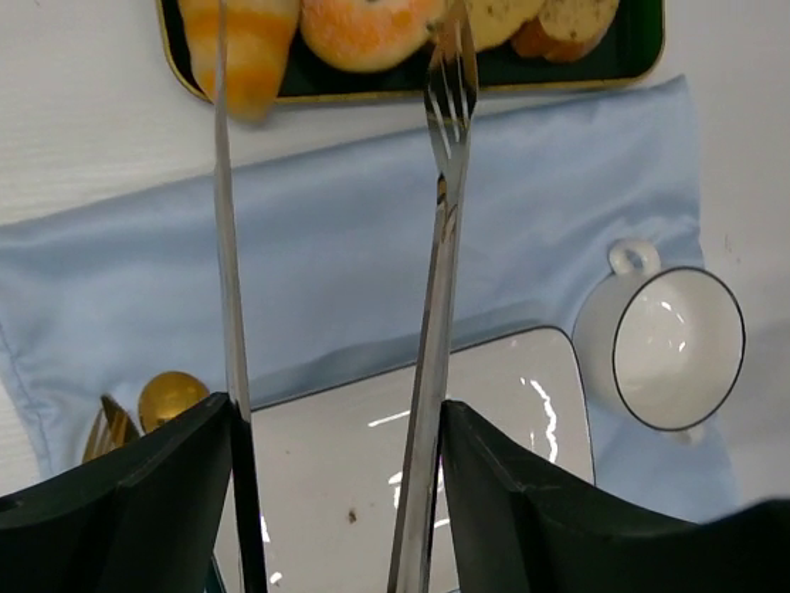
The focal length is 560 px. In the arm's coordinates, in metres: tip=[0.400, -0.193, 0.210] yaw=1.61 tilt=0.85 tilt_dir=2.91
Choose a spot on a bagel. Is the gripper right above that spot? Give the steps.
Bagel: pixel (365, 29)
Spot straight below the gripper: (255, 349)
Gap right in the image: about 0.052 m
Gap up in the image: about 0.169 m
Image right, in the arm's axes = (cos(yaw), sin(yaw)) = (cos(1.61), sin(1.61)) = (-0.039, 0.999)
Image up, in the arm's axes = (-sin(yaw), cos(yaw)) = (-0.999, -0.039)
Move = gap right * image right + gap up * image up = 0.052 * (-0.039, 0.999) + 0.169 * (-0.999, -0.039) = (-0.171, 0.045) m
New position = tip + move = (0.400, -0.193) + (-0.171, 0.045) = (0.229, -0.148) m
Length of the move = sqrt((-0.171)^2 + 0.045^2) = 0.177 m
Lined up (within 0.02 m)? 0.177 >= 0.02, so no
